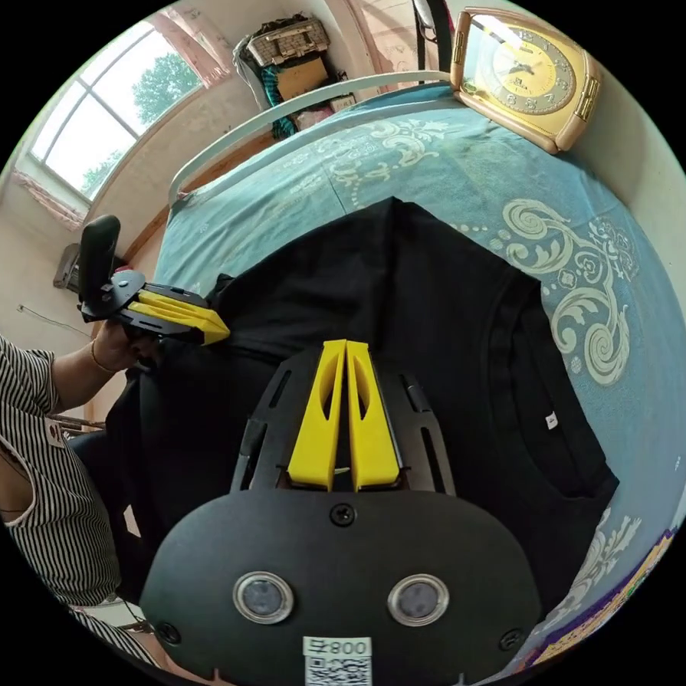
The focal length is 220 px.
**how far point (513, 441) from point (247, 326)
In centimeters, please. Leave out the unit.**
27

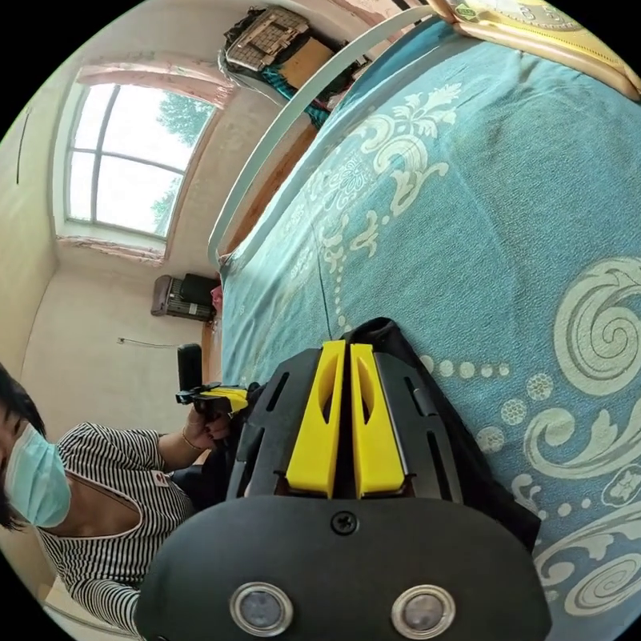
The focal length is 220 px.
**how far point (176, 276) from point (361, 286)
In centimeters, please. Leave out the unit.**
403

